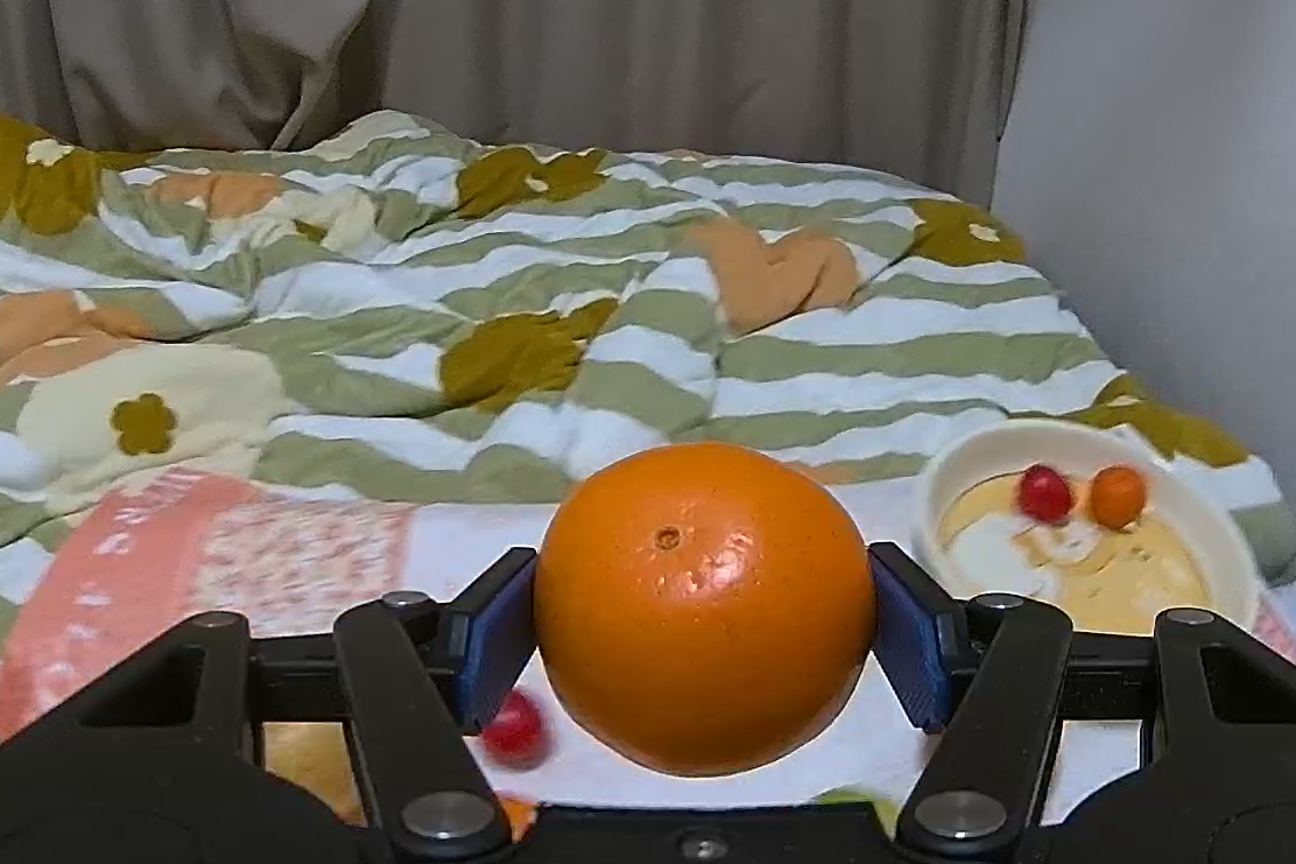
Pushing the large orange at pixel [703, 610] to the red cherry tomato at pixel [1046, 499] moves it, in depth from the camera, farther
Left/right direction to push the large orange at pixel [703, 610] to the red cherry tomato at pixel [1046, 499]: right.
